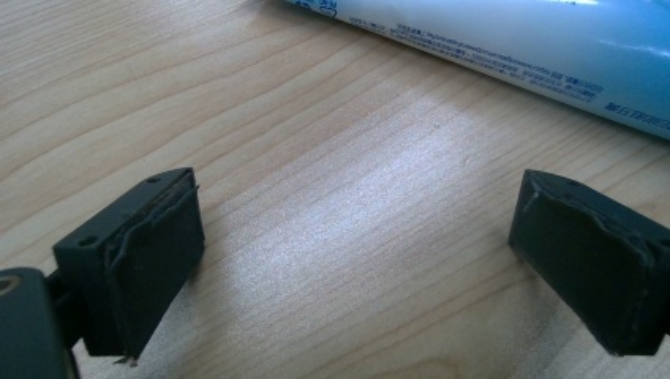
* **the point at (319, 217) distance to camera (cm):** 10
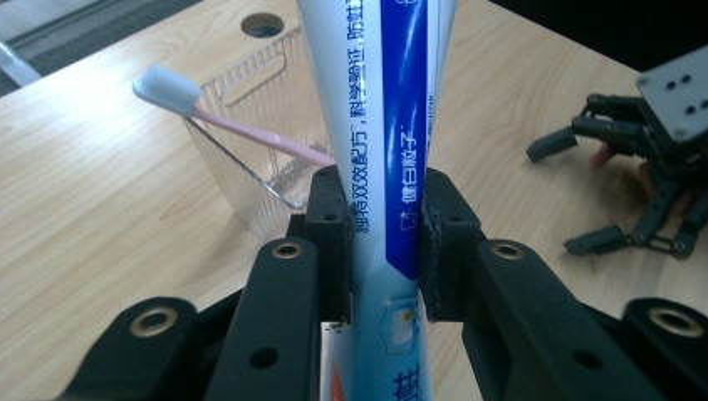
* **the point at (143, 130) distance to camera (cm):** 32
